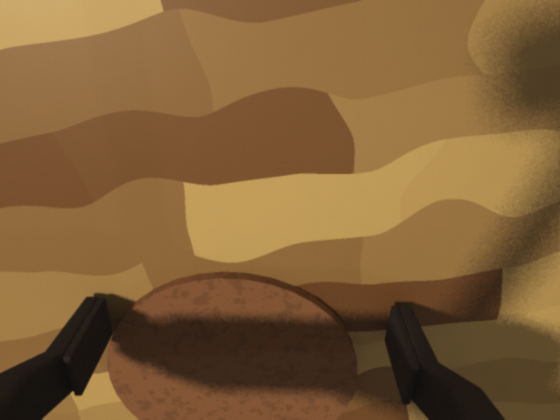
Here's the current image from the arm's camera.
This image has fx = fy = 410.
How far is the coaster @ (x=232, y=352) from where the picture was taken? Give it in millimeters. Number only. 162
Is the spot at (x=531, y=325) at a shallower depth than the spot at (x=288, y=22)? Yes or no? no
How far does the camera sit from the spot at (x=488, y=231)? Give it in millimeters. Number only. 140
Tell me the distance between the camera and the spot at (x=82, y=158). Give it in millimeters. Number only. 129
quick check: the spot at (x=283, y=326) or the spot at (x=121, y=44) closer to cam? spot at (x=121, y=44)
